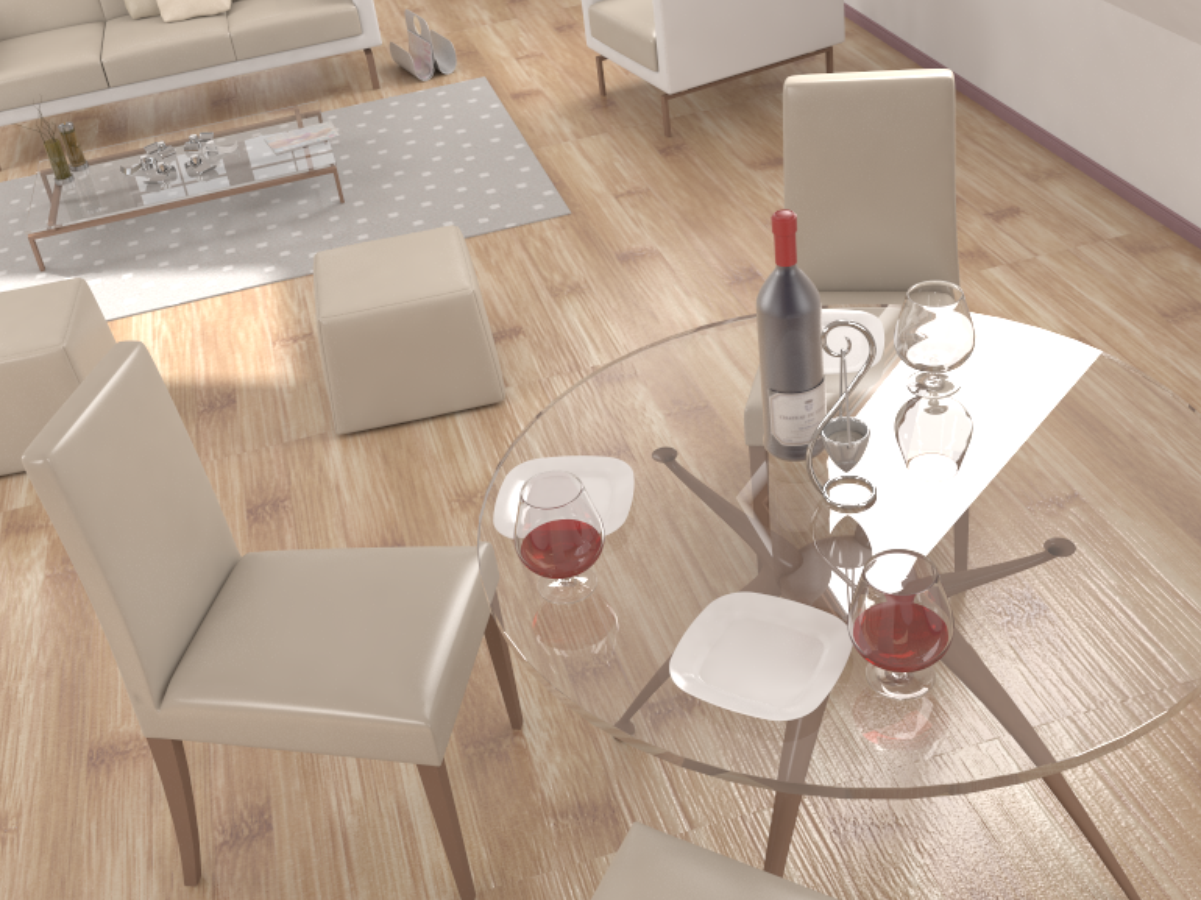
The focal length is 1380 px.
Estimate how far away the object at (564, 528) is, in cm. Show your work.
Opposite edges: (558, 470), (558, 601)
Physical size ~ 19.6 cm
Size in pixels = 601 - 470 = 131 px
Distance from the camera = focal length * physical size / size in pixels = 1380 * 19.6 / 131 = 206.5 cm
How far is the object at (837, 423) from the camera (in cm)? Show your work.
Opposite edges: (842, 319), (842, 511)
Physical size ~ 29.5 cm
Size in pixels = 511 - 319 = 192 px
Distance from the camera = focal length * physical size / size in pixels = 1380 * 29.5 / 192 = 212.0 cm
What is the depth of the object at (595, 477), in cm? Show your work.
Opposite edges: (496, 498), (633, 494)
Physical size ~ 22.6 cm
Size in pixels = sqrt((633 - 496)**2 + (498 - 494)**2) = 137 px
Distance from the camera = focal length * physical size / size in pixels = 1380 * 22.6 / 137 = 227.6 cm
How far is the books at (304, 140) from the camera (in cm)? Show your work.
Opposite edges: (268, 146), (336, 129)
Physical size ~ 27.9 cm
Size in pixels = sqrt((336 - 268)**2 + (146 - 129)**2) = 70 px
Distance from the camera = focal length * physical size / size in pixels = 1380 * 27.9 / 70 = 550.0 cm
